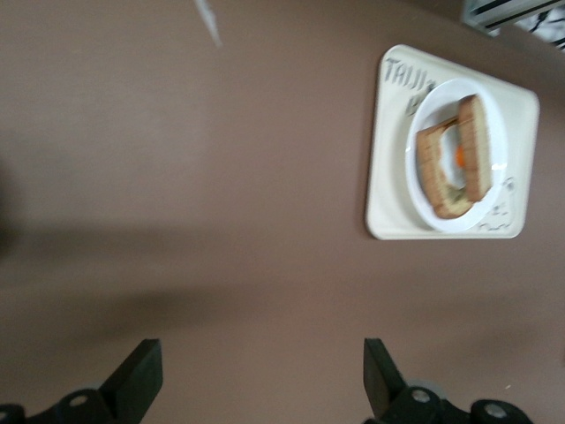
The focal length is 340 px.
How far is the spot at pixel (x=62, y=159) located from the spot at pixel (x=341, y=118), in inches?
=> ~12.5 inches
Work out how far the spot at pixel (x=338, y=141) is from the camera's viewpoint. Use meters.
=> ~0.446 meters
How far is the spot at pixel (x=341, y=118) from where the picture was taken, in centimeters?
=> ~44.5 centimeters
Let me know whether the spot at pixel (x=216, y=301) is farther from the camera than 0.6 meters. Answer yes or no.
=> no
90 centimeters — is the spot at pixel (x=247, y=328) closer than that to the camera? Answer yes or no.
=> yes
